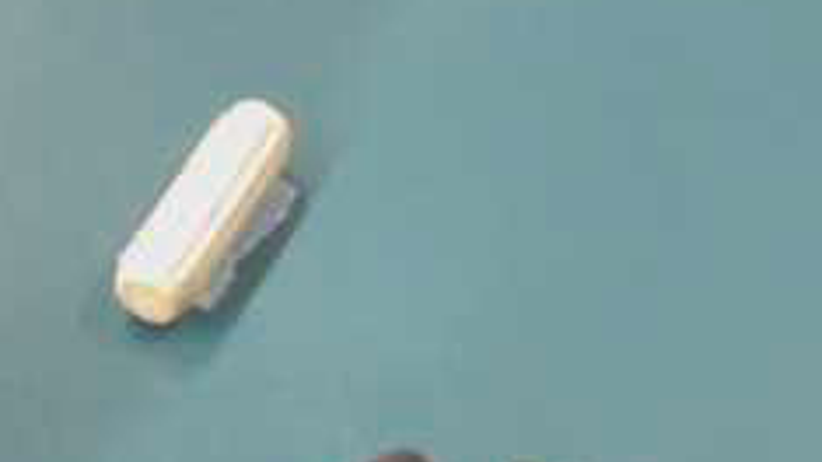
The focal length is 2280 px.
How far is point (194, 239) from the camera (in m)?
0.211
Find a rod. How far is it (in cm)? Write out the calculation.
Pixel: (208, 215)
Edge pixels: (168, 185), (257, 252)
Apparent size = √((257 - 168)² + (252 - 185)²) = 111 px
Actual size ≈ 1.1 cm
Distance = focal length · actual size / apparent size = 2280 · 1.1 / 111 = 22.6 cm
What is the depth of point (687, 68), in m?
0.241
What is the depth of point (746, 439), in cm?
21.9
